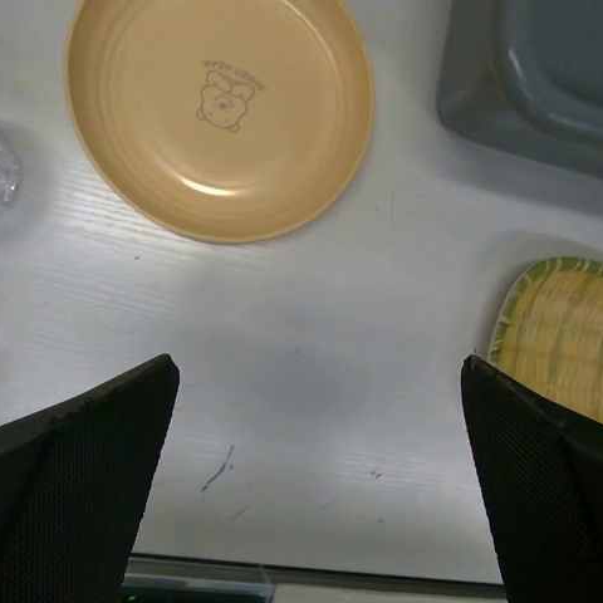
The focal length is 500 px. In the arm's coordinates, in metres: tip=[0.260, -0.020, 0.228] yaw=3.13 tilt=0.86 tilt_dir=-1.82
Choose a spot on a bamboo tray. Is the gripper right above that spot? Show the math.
Bamboo tray: at (594, 346)
Going straight down, the gripper lands at: (250, 312)
Error right in the picture ≈ 0.296 m
Error up in the picture ≈ -0.032 m
Picture right, in the arm's axes = (cos(yaw), sin(yaw)) = (cos(3.13), sin(3.13)) = (-1.000, 0.012)
Picture up, in the arm's axes = (-sin(yaw), cos(yaw)) = (-0.012, -1.000)
Move = error right · picture right + error up · picture up = 0.296 · (-1.000, 0.012) + (-0.032) · (-0.012, -1.000) = (-0.296, 0.036) m
Goal = tip + move = (0.260, -0.020) + (-0.296, 0.036) = (-0.036, 0.016) m
Length of the move = √((-0.296)² + 0.036²) = 0.298 m
Lined up (within 0.02 m)? 0.298 ≥ 0.02, so no
